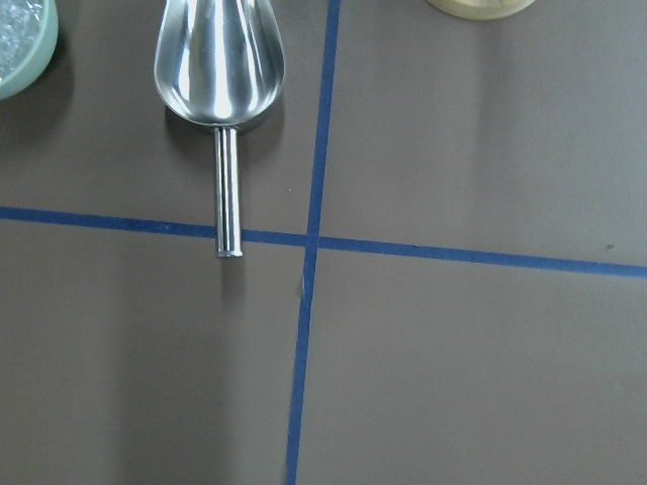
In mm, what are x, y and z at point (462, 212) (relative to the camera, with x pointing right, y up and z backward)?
(118, 24, -402)

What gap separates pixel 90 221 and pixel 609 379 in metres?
0.458

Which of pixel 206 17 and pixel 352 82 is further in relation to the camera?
pixel 352 82

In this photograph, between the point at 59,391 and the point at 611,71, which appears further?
the point at 611,71

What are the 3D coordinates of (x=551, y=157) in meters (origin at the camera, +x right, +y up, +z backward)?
(0.199, 0.074, -0.410)

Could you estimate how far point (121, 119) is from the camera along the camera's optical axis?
0.383m

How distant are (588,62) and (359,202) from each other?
243 mm

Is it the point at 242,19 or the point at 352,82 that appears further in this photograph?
the point at 352,82

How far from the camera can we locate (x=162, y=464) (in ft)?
1.229

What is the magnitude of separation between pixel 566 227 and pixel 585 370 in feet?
0.409

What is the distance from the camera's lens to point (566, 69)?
1.358 feet

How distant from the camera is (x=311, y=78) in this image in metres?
0.397

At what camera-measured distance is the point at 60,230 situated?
0.376 meters

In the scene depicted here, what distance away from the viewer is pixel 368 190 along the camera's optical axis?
0.396 meters

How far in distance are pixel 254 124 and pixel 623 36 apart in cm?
34.3

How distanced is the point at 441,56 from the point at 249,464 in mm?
380

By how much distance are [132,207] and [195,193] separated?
51 millimetres

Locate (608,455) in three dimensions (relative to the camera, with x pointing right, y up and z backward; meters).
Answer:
(0.245, -0.186, -0.402)

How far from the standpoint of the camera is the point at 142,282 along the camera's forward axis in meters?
0.379

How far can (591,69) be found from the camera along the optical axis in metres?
0.416

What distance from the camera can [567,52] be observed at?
1.361ft
